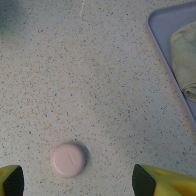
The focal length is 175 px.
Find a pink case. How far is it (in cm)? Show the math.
Location: (68, 159)
Edges: (62, 143), (74, 177)
Size in the image = √((74 − 62)² + (177 − 143)²) = 36 px
Actual size ≈ 4.8 cm
Distance from the camera = focal length × actual size / size in the image = 175 × 4.8 / 36 = 23.3 cm
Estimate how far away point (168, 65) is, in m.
0.29
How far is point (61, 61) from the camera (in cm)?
31.3
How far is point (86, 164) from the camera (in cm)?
26.0
